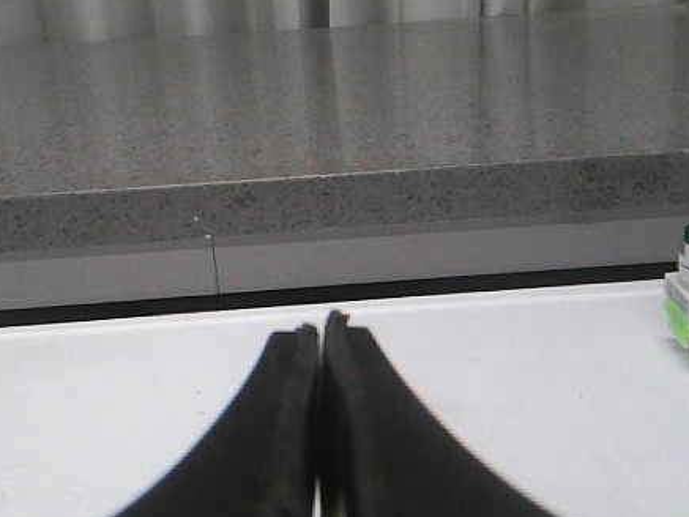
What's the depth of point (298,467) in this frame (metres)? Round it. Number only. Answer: 0.09
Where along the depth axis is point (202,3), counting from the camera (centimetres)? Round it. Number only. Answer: 105
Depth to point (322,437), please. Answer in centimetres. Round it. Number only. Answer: 11
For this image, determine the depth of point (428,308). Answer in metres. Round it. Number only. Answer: 0.53
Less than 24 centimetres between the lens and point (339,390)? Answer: yes
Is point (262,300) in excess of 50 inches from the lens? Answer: no
